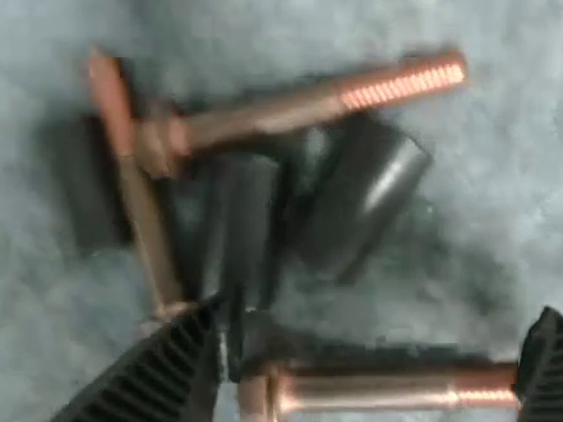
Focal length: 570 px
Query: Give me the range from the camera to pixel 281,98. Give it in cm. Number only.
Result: 12.8
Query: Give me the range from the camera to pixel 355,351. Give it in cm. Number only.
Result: 13.4
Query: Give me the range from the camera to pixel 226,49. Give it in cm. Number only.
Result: 13.6
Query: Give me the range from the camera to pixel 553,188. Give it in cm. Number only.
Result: 12.2
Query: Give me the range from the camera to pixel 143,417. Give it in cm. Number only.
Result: 9.1
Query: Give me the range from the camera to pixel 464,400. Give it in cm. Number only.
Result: 12.3
